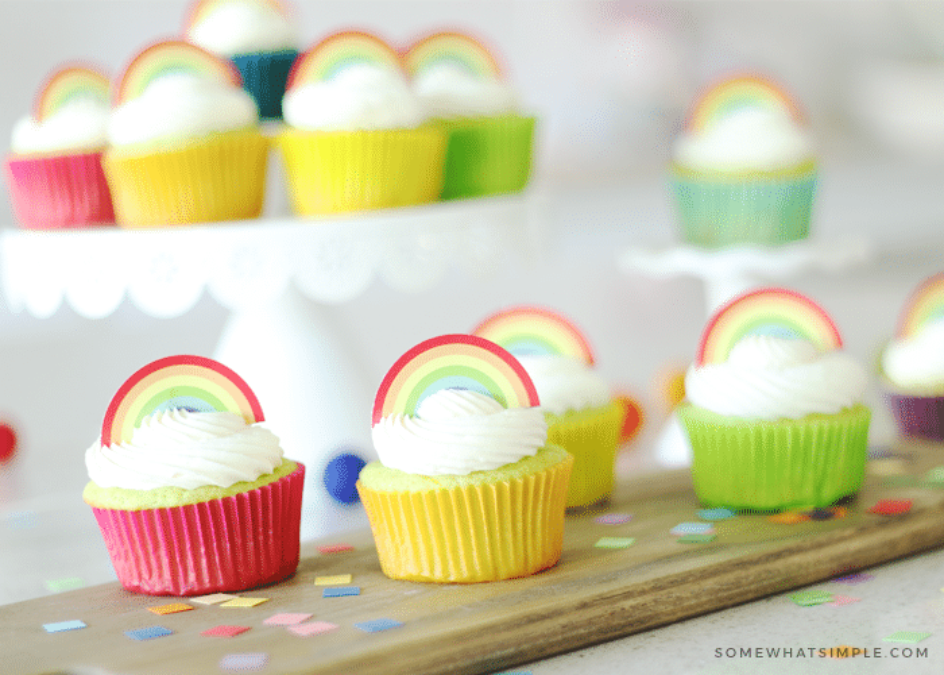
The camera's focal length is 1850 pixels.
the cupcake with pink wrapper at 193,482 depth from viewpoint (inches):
23.5
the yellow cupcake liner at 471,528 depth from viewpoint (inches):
23.5
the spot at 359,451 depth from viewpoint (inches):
29.4
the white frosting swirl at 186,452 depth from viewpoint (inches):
23.6
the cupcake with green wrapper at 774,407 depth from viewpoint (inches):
25.8
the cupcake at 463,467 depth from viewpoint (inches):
23.4
